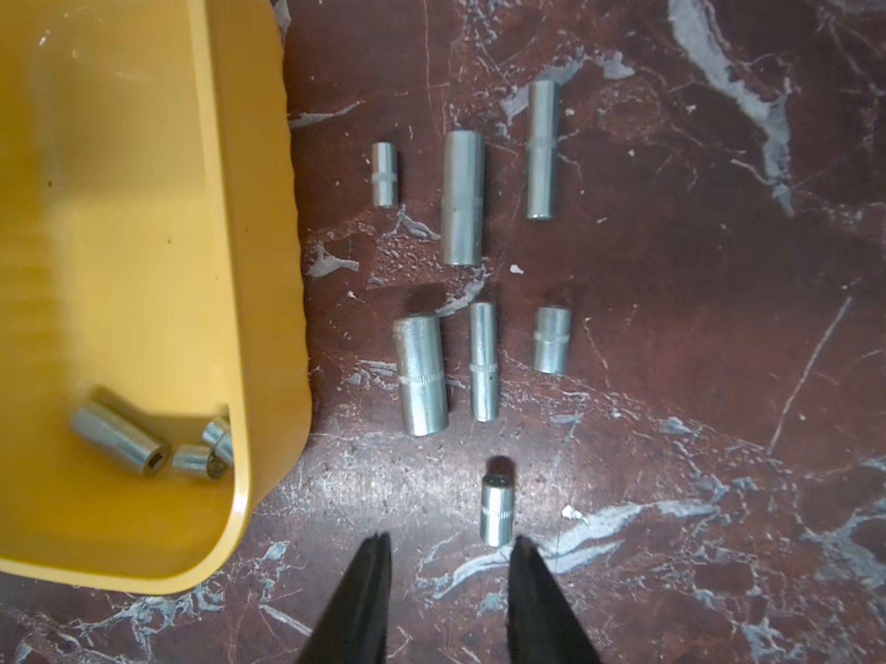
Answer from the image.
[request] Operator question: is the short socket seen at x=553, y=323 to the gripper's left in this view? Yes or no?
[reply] No
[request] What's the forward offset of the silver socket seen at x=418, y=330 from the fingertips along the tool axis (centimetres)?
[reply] Approx. 9.1 cm.
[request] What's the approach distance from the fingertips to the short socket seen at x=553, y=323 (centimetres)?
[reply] Roughly 8.7 cm ahead of the tips.
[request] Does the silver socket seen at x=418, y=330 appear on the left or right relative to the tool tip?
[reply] The answer is left.
